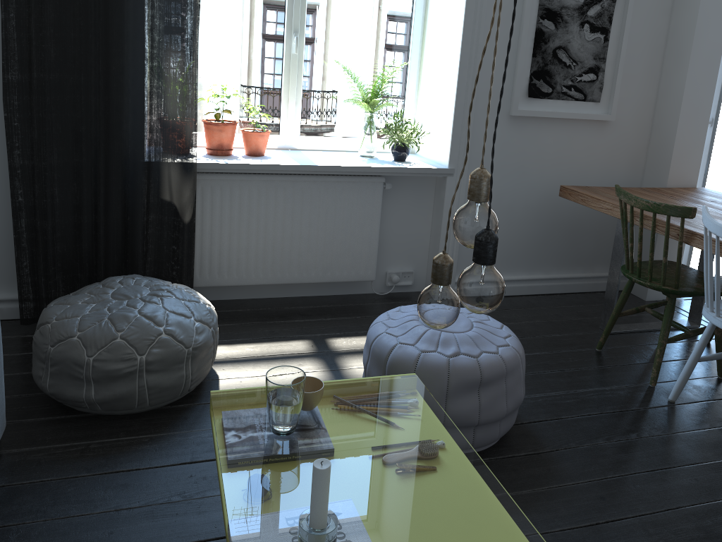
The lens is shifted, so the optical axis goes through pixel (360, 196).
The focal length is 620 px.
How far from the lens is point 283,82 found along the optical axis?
3.53 meters

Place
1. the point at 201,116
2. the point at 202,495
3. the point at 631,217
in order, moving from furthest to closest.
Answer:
the point at 201,116
the point at 631,217
the point at 202,495

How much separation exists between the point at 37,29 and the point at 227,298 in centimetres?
158

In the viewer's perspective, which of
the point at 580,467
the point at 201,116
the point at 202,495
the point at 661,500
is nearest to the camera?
the point at 202,495

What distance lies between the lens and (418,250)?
362cm

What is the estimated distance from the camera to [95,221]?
2802 mm

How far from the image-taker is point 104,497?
1818 mm

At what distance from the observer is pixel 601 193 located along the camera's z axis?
3.29m

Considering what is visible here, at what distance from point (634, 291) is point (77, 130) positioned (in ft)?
10.9

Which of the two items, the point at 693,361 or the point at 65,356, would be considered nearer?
the point at 65,356

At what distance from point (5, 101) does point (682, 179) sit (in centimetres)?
358

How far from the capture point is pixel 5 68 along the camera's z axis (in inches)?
101

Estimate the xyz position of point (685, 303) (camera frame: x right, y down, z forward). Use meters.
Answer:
(2.00, 0.66, 3.82)

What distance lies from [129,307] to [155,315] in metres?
0.11

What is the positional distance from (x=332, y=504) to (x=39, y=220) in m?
8.71

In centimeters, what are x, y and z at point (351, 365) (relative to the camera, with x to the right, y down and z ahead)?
(-4, 74, 272)

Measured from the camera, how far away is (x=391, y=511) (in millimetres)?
9541

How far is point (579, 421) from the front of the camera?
2414mm

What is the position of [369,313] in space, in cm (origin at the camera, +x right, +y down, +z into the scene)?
(5, 62, 330)

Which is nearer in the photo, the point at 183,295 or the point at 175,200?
the point at 183,295

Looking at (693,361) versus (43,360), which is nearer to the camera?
(43,360)

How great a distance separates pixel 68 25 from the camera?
2599 mm

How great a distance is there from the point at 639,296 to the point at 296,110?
7.88ft
